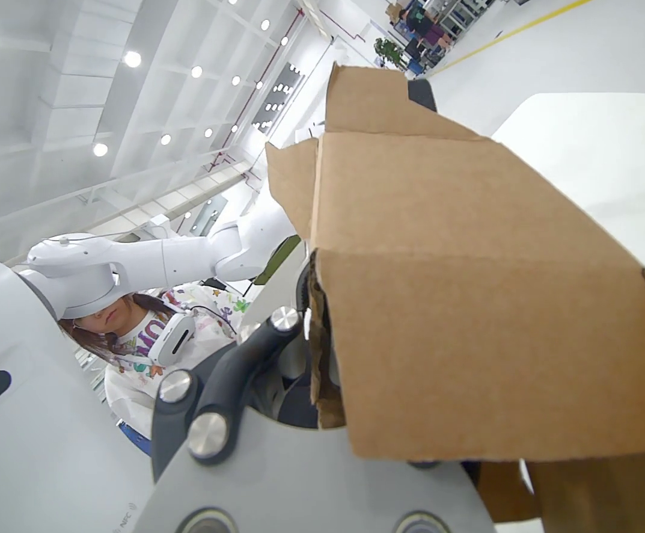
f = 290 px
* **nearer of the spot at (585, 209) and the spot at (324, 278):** The spot at (324, 278)
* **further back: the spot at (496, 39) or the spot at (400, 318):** The spot at (496, 39)
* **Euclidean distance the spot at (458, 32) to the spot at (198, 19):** 3718 mm
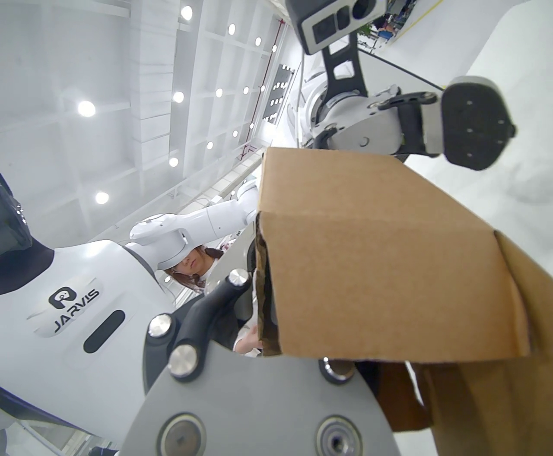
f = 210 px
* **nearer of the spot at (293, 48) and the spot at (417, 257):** The spot at (417, 257)
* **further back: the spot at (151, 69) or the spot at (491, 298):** The spot at (151, 69)
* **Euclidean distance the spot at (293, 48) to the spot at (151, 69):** 3461 mm
